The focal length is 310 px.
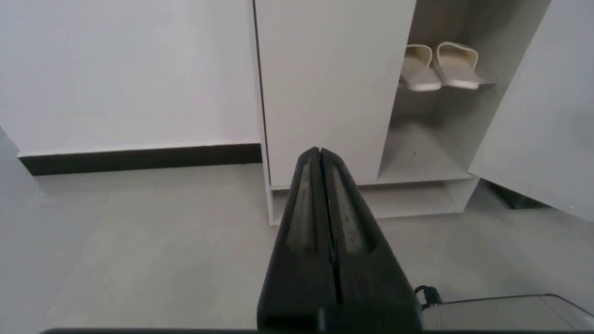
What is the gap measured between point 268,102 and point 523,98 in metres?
0.564

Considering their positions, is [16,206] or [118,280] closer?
[118,280]

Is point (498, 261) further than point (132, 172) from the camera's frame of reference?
No

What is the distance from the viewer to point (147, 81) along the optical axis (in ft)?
2.894

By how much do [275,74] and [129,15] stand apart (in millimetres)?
457

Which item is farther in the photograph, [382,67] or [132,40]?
[132,40]

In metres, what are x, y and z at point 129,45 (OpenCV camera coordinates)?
(-0.446, -0.322, 0.812)

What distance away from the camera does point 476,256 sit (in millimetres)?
831

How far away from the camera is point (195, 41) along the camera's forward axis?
0.825 meters

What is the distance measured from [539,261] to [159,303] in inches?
39.19

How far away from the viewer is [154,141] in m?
1.016

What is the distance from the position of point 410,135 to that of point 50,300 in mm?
1071

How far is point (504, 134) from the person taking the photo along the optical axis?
0.734 m

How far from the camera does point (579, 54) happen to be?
593 millimetres

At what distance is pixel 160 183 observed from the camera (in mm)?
1018

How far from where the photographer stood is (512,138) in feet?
2.389

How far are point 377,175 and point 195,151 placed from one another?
2.016 ft

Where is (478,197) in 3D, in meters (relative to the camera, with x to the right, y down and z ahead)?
(0.592, 0.098, 0.995)

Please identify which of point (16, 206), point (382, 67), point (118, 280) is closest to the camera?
point (382, 67)

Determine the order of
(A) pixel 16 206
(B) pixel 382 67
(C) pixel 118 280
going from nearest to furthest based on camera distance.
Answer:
(B) pixel 382 67, (C) pixel 118 280, (A) pixel 16 206

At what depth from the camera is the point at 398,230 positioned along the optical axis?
34.76 inches

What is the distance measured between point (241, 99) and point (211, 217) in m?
0.373

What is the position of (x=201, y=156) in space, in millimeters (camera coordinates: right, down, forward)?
(-330, -35, 1062)
